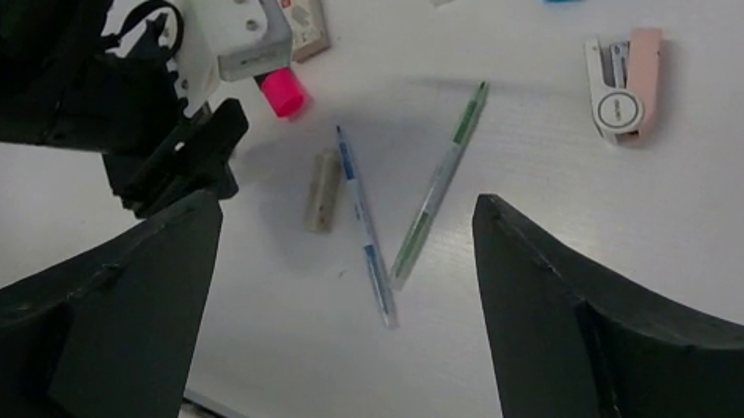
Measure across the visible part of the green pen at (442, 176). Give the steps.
Actual size ≈ 14.4 cm
Edge pixels: (394, 286), (484, 82)
Size in the image = sqrt((484 - 394)^2 + (286 - 82)^2) = 223 px
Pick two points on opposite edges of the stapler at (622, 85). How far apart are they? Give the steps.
Actual size ≈ 3.4 cm
Edge pixels: (590, 85), (656, 85)
Size in the image = 656 - 590 = 66 px
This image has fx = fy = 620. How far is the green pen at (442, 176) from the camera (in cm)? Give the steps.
Distance from the camera = focal length * actual size / size in the image = 620 * 14.4 / 223 = 40.0 cm
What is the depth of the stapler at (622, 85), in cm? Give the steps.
Distance from the camera = focal length * actual size / size in the image = 620 * 3.4 / 66 = 31.9 cm
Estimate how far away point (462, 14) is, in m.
0.43
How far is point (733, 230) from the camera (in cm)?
31.4
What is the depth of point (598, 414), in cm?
6.8
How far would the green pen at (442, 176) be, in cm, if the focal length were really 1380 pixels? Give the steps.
Distance from the camera = focal length * actual size / size in the image = 1380 * 14.4 / 223 = 89.1 cm
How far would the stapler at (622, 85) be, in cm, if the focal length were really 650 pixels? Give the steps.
Distance from the camera = focal length * actual size / size in the image = 650 * 3.4 / 66 = 33.5 cm
